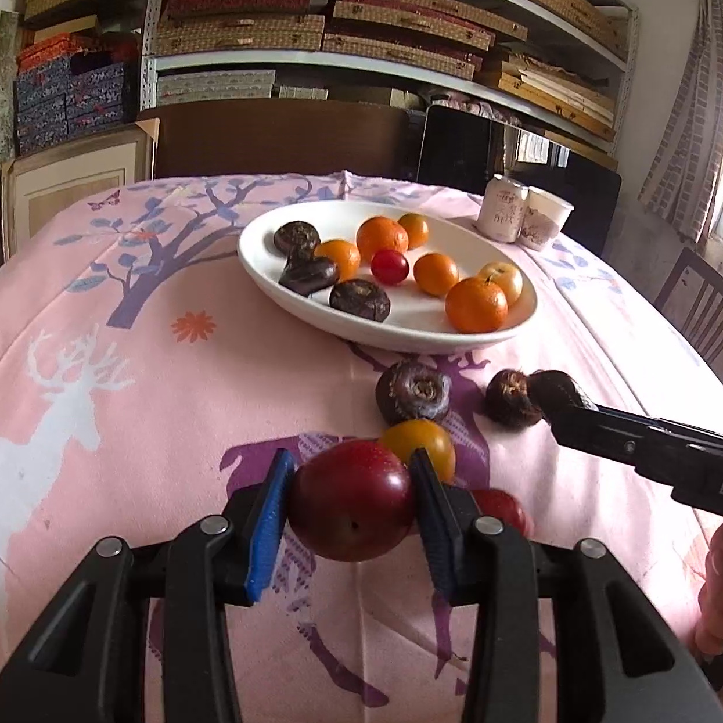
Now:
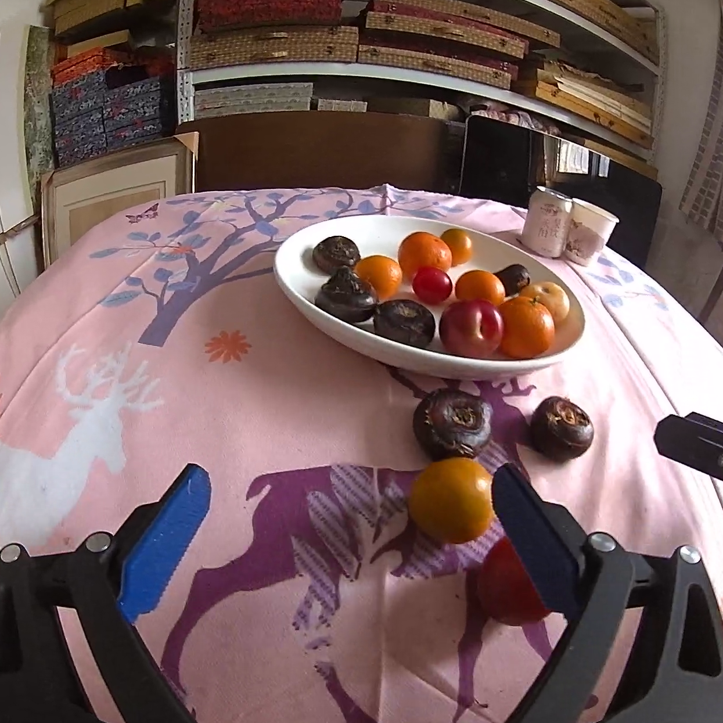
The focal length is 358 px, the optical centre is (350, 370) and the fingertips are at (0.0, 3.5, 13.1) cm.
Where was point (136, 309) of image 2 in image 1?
[103, 294]
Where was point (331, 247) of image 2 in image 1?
[292, 230]
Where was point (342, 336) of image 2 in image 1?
[304, 313]
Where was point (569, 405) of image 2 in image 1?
[523, 377]
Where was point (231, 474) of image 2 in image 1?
[204, 447]
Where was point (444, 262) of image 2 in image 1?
[401, 244]
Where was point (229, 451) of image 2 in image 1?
[200, 426]
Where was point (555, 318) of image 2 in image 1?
[508, 297]
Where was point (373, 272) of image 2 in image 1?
[332, 255]
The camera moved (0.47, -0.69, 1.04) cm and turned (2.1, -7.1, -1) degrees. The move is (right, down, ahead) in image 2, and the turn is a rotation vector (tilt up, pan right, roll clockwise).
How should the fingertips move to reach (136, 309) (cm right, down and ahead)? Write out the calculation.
In image 1: (103, 294)
Lens distortion: too large to triangulate
Depth by eye ≈ 25.9 cm
Right of the camera ≈ -17.9 cm
Down from the camera ≈ -5.1 cm
Offset = (right, down, depth) - fingertips = (-17.9, -5.1, 25.9) - (0.0, 3.5, 13.1) = (-17.9, -8.6, 12.8) cm
Would the fingertips close on that exact spot? no
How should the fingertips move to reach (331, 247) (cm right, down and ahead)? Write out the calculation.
In image 1: (292, 230)
Lens distortion: small
Corrected for the turn = (292, 230) rotated by (-2.1, 7.1, 1) degrees = (340, 246)
Disparity in x = 340 - 331 = 9 px, too small to triangulate
Depth by eye ≈ 29.3 cm
Right of the camera ≈ -1.6 cm
Down from the camera ≈ -10.5 cm
Offset = (right, down, depth) - fingertips = (-1.6, -10.5, 29.3) - (0.0, 3.5, 13.1) = (-1.6, -14.0, 16.2) cm
Would the fingertips close on that exact spot? no
